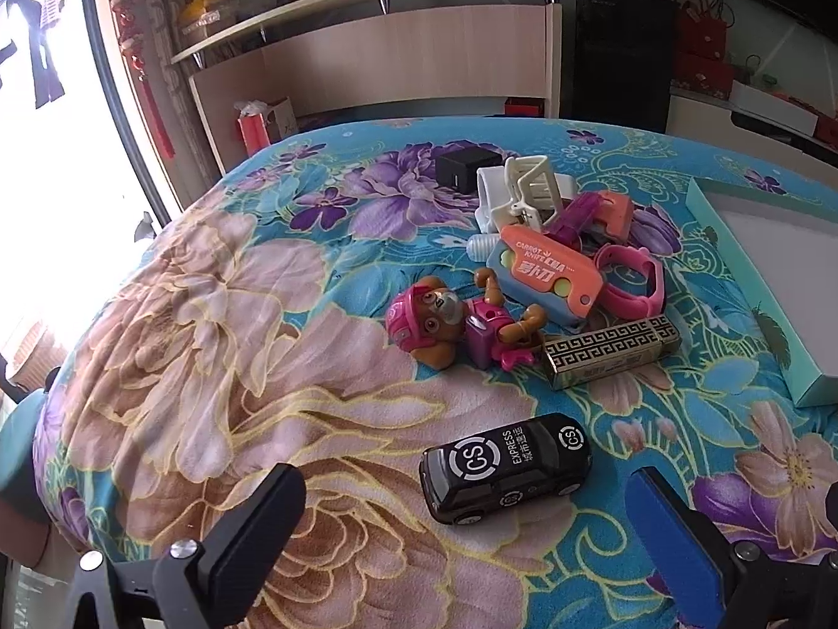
the move from the black toy car at x=506, y=467 to the gold patterned box at x=613, y=351 in camera left/right, up/down, forward/back? [centimetres] A rough figure will do. Use signs: + is right and down and forward. 6, -4, 5
With the gripper camera view in mind, would the gold patterned box at x=613, y=351 be narrower than 5 centimetres? Yes
Depth relative to the camera, the orange carrot-knife toy at x=547, y=276 vs the black toy car at x=506, y=467: closer or farther? farther
